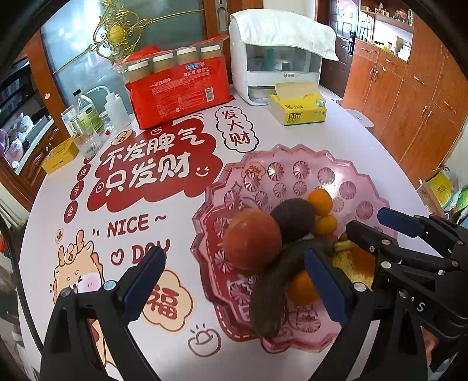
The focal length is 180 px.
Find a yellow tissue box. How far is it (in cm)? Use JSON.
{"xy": [298, 102], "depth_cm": 38.2}
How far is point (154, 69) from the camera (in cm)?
33.7
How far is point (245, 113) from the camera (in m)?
0.45
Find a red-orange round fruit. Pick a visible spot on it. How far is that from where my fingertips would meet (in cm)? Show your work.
Where the fingertips would meet: pixel (232, 245), depth ≈ 13.1 cm
Red-orange round fruit: pixel (252, 236), depth ≈ 17.0 cm
Ahead = object depth - fingertip depth = 17.0 - 13.1 = 3.9 cm
Right of the fingertips ≈ 1.9 cm
Down from the fingertips ≈ 0.1 cm
Distance = sqrt(ahead^2 + right^2 + down^2) = sqrt(3.9^2 + 1.9^2 + 0.1^2) = 4.3 cm
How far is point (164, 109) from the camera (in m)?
0.42
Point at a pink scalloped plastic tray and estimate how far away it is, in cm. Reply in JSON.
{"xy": [267, 178], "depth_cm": 26.8}
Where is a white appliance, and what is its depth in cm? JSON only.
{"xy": [275, 47], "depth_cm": 32.9}
